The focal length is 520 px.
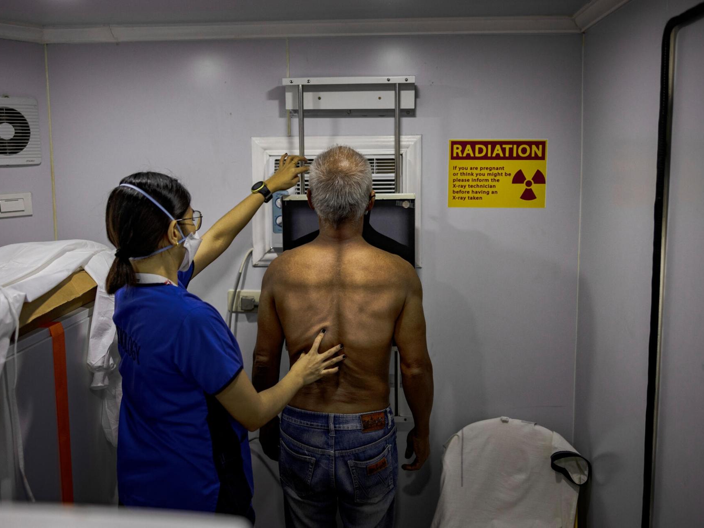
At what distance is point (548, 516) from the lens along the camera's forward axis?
1950 millimetres

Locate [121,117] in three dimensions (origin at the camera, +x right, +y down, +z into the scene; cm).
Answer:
(-94, -60, 208)

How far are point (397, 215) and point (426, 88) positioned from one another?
1.79 feet

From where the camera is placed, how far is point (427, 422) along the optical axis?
5.84 feet

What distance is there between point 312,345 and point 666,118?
3.87ft

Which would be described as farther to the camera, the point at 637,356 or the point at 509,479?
the point at 509,479

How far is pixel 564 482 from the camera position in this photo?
1.96m

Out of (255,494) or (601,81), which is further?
(255,494)

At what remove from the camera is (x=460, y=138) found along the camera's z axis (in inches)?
80.8

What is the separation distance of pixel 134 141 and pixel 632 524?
227 cm

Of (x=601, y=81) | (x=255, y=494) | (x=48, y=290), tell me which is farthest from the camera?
(x=255, y=494)

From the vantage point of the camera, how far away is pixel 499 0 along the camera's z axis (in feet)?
5.83

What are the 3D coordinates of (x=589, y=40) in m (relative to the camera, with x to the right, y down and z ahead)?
(0.88, -0.83, 1.95)

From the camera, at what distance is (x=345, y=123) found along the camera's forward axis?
205 cm

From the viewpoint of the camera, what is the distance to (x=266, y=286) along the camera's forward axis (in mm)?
1652

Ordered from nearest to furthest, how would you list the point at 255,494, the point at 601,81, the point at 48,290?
the point at 48,290 → the point at 601,81 → the point at 255,494

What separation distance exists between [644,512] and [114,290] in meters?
1.63

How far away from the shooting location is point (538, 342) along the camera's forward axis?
7.01ft

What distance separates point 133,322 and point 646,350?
147 centimetres

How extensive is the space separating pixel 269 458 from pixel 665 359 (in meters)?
1.46

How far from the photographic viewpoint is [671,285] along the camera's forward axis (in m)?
1.48

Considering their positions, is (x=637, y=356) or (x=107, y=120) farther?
(x=107, y=120)

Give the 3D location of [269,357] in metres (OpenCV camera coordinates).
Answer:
(-0.27, 0.31, 1.69)
